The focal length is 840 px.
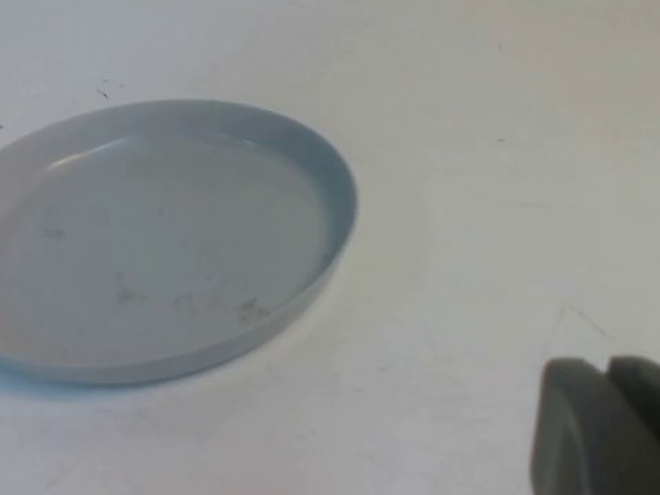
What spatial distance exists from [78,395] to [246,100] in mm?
223

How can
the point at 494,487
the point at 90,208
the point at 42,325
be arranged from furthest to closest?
1. the point at 90,208
2. the point at 42,325
3. the point at 494,487

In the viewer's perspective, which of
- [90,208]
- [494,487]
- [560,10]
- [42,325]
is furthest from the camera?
[560,10]

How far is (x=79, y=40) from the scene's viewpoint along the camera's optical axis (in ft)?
1.823

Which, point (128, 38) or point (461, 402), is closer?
point (461, 402)

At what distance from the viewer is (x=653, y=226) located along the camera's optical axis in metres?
0.379

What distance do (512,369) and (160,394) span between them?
0.134 m

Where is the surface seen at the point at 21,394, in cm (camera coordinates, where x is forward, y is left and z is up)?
(32.1, 12.0, -5.7)

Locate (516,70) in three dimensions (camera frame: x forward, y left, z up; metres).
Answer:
(0.491, -0.106, 0.101)

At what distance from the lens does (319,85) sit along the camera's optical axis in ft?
1.612

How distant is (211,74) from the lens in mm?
509

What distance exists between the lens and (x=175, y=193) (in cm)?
41.3

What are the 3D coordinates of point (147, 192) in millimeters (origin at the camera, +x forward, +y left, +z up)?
(416, 91, 28)

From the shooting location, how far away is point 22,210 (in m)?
0.409

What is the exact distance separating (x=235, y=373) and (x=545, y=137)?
21.1cm

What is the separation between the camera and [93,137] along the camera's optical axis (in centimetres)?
44.5

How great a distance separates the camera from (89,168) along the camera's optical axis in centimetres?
43.4

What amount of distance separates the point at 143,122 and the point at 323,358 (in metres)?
0.191

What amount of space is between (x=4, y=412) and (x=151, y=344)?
0.061 meters

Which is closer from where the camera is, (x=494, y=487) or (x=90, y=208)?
(x=494, y=487)

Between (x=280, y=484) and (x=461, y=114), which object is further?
(x=461, y=114)

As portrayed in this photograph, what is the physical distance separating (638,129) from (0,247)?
31.8 cm

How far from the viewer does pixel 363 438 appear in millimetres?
298
